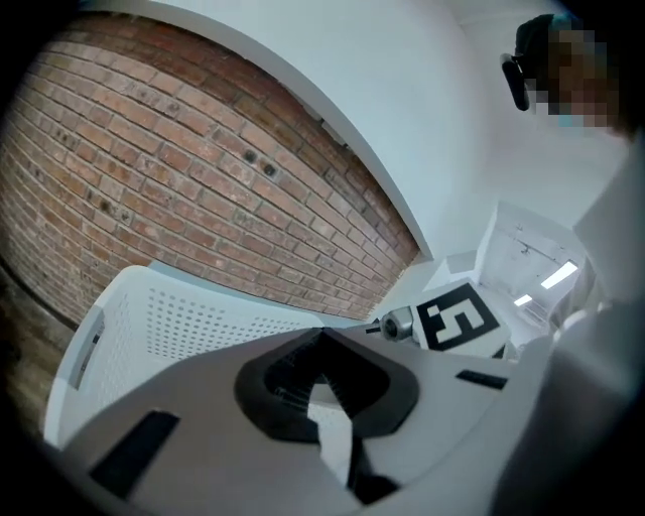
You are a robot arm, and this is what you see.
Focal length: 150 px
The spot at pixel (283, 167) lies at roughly 43.8 cm from the camera.
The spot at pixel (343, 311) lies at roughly 91.6 cm from the camera.
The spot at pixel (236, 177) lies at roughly 39.1 cm from the camera.
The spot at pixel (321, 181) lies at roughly 51.3 cm from the camera.
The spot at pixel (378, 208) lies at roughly 67.8 cm from the camera.
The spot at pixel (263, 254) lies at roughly 53.6 cm from the camera.
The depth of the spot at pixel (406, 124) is 39.0 cm.
